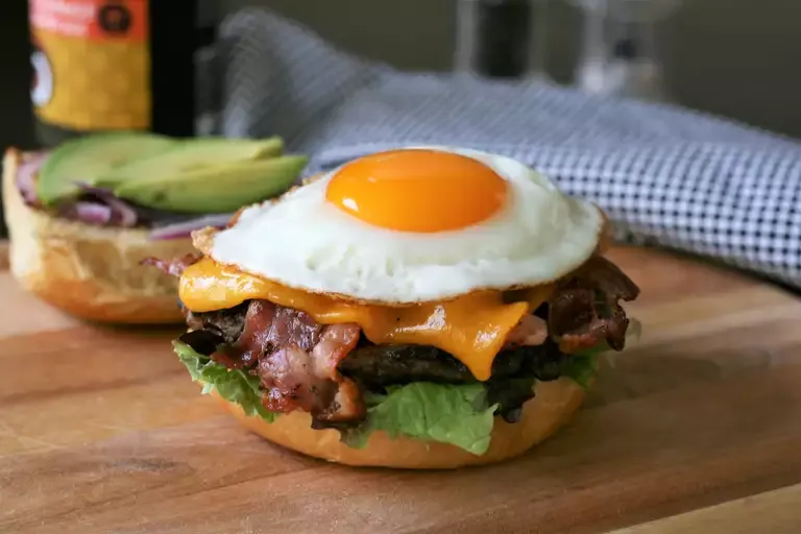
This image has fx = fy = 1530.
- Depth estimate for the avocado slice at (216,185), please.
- 48.1cm
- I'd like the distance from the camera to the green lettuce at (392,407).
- 38.7cm
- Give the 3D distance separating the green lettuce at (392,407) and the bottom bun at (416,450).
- 1.6cm
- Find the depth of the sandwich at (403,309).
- 38.6cm
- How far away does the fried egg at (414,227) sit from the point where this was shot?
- 39.5cm
